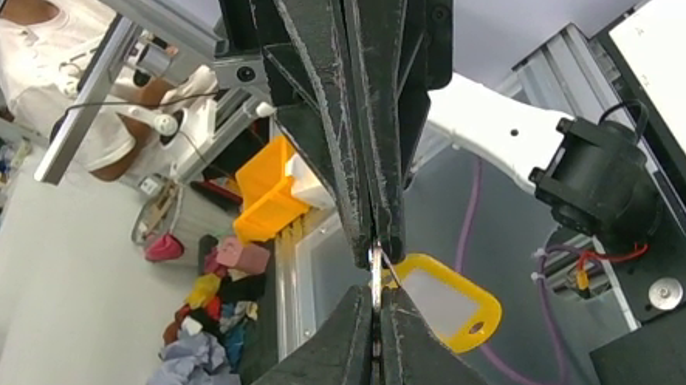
1. How far is the yellow tag displaced sideways from the gripper fingers?
Right: 1.9 cm.
2. Report the depth value at the yellow tag.
About 16.9 cm.
